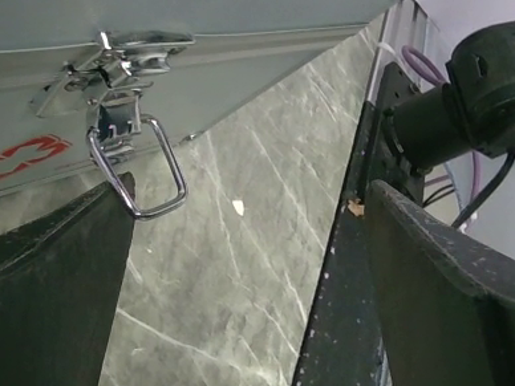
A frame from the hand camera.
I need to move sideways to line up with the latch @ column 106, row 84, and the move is 3cm to the left.
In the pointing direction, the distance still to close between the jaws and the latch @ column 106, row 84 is 1cm.
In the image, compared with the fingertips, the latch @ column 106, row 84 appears higher.
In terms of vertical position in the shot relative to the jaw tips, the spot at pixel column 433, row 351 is further down.
